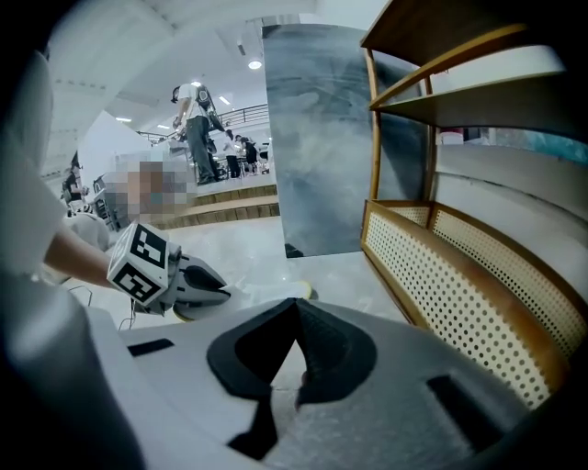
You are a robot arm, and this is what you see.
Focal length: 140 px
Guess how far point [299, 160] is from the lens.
371 millimetres
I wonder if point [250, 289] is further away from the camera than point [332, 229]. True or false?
False
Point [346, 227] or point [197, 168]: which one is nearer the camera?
Point [346, 227]
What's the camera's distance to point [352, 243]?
479 millimetres
